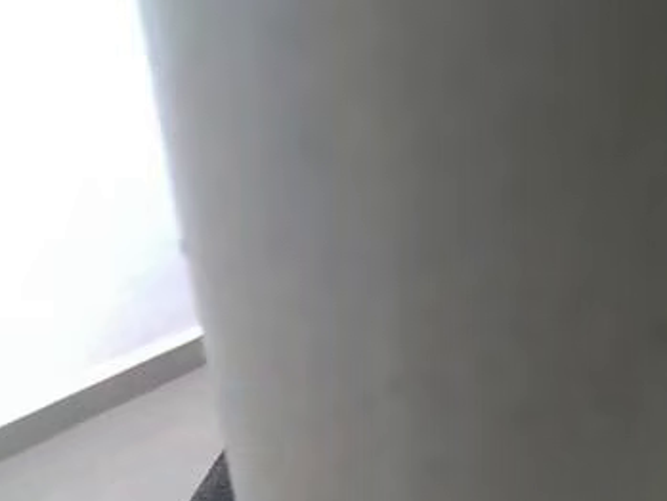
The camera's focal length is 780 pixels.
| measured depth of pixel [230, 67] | 47 mm |
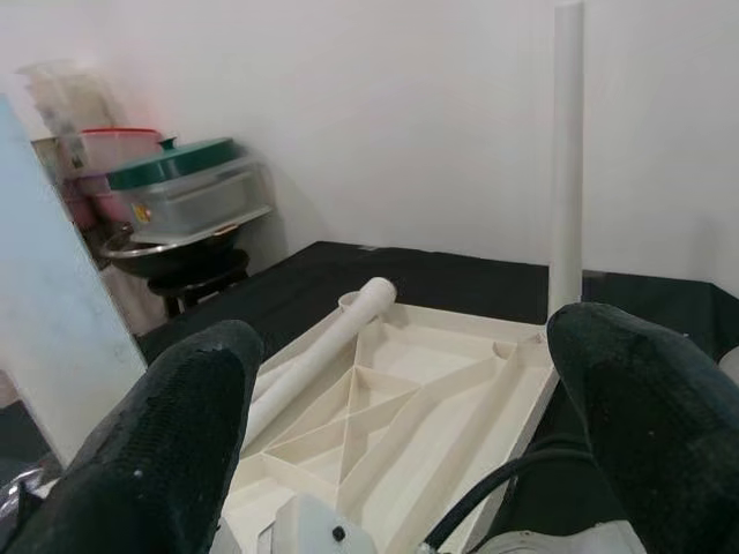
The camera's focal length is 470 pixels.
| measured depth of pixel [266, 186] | 1132 mm |
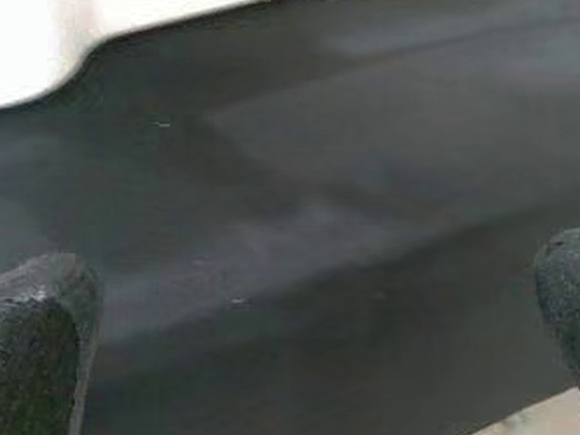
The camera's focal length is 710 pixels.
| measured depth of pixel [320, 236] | 195 mm |
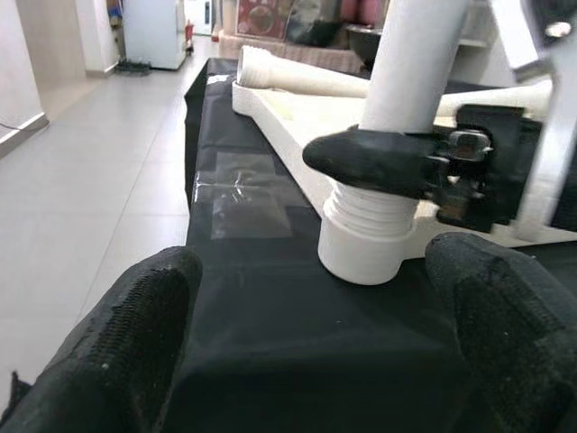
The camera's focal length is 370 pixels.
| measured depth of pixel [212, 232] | 274 mm |
